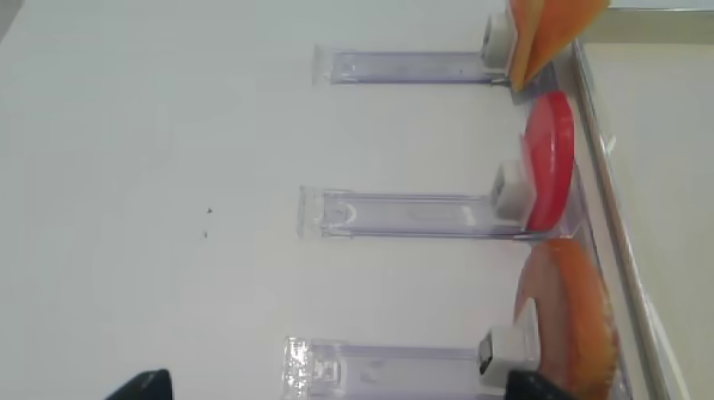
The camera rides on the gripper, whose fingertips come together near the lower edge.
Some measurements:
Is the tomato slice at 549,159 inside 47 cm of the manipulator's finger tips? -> yes
